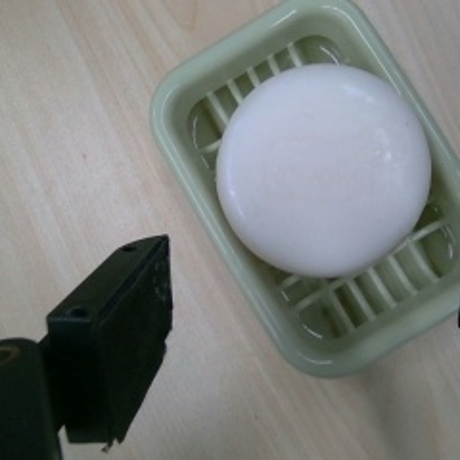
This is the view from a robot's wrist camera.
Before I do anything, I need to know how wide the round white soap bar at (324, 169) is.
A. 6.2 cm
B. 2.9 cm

A.

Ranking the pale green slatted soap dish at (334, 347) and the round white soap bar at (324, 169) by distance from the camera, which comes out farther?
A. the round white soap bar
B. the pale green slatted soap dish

B.

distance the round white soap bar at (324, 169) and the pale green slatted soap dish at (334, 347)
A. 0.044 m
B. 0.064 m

B.

